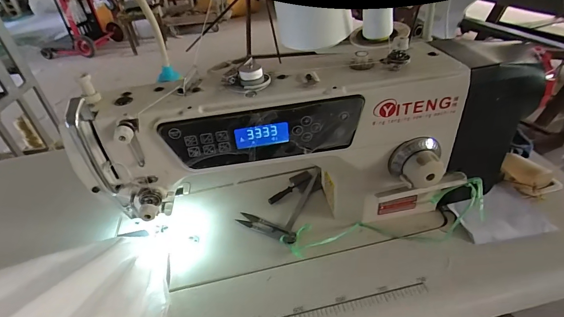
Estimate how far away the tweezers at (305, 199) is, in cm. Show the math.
Opposite edges: (320, 170), (287, 230)
Actual span parallel to the image plane ≈ 10.8 cm
Span in pixels = √((320 - 287)² + (230 - 170)²) = 68 px
Focal length ≈ 330 px
Depth = focal length × actual span / span in pixels = 330 × 10.8 / 68 = 52.4 cm
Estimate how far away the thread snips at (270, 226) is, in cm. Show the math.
Opposite edges: (236, 219), (293, 243)
Actual span parallel to the image plane ≈ 9.0 cm
Span in pixels = √((293 - 236)² + (243 - 219)²) = 62 px
Depth = focal length × actual span / span in pixels = 330 × 9.0 / 62 = 47.9 cm
